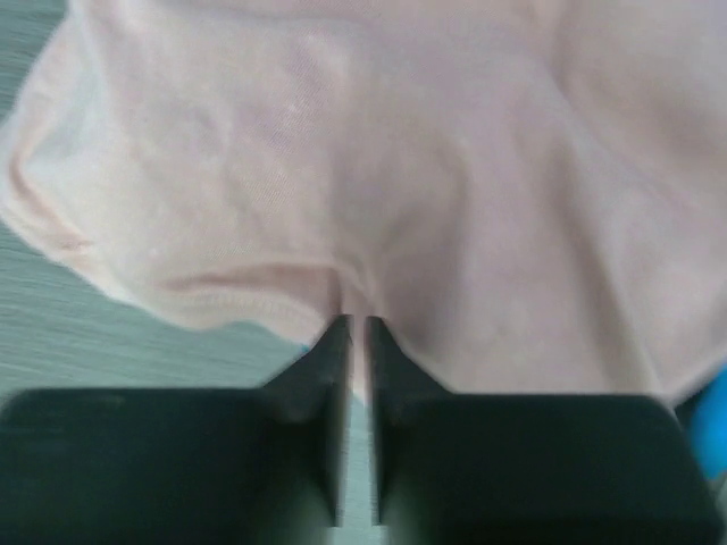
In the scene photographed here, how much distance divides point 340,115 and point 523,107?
0.184 ft

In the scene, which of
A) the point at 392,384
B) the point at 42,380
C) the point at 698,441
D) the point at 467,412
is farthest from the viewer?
the point at 42,380

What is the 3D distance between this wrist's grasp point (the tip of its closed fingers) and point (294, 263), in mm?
30

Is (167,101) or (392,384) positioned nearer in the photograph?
(392,384)

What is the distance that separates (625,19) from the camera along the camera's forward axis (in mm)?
132

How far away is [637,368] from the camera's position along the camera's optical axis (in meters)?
0.13

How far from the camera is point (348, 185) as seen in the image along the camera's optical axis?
0.14 metres

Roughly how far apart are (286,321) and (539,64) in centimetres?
11.9

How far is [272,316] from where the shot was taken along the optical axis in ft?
0.53

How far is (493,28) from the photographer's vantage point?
0.450 ft

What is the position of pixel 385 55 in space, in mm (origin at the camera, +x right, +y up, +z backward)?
(6, 66, -135)

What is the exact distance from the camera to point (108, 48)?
14.2 cm

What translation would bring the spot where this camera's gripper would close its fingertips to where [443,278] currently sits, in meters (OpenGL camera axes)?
(0.027, 0.016, 0.012)

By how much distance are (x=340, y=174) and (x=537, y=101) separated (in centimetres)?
6.4

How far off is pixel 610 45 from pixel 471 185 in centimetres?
6.0

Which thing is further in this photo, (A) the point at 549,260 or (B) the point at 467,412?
(A) the point at 549,260

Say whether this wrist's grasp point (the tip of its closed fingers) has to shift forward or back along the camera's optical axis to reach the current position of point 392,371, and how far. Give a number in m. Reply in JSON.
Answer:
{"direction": "back", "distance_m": 0.055}

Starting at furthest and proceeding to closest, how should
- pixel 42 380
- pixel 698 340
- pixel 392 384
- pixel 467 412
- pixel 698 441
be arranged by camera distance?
pixel 42 380
pixel 698 441
pixel 698 340
pixel 392 384
pixel 467 412

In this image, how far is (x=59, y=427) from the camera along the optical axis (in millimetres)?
33

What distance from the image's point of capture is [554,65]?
0.452ft

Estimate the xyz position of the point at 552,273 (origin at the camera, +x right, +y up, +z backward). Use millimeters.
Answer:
(57, 0, -135)

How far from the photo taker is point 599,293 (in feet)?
0.43

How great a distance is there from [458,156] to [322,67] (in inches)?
1.95

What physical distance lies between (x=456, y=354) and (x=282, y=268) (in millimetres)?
65

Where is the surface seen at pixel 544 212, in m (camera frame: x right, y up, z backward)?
(0.054, 0.018, -0.135)

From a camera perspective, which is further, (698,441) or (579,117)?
(698,441)

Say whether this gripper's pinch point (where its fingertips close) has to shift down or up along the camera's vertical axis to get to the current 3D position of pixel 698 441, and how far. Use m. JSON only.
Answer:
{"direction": "down", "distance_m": 0.051}
